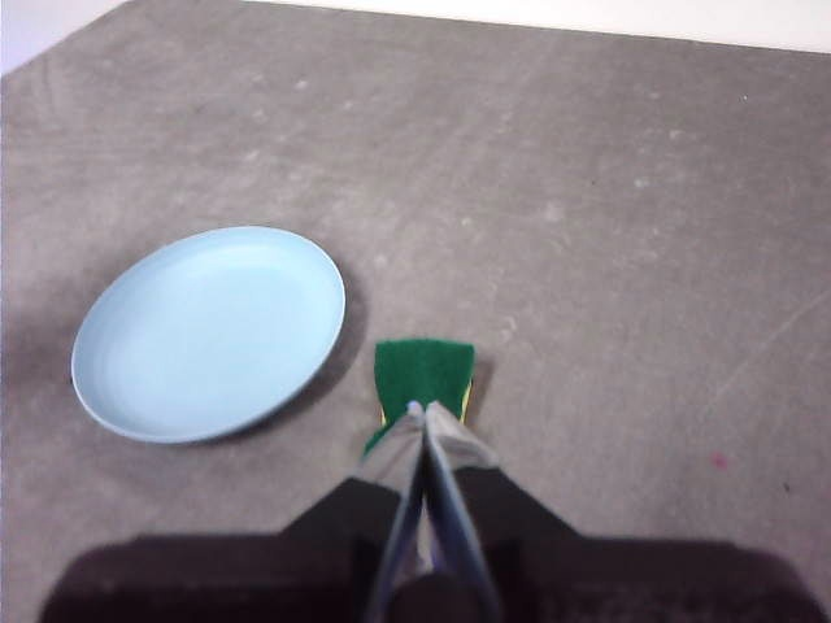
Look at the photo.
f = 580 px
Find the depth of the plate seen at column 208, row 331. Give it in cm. 45.0 cm
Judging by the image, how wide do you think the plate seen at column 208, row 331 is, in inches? 7.7 in
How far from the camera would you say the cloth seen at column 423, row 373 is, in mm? 376 mm
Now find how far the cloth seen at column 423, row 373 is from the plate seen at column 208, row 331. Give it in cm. 18.3 cm
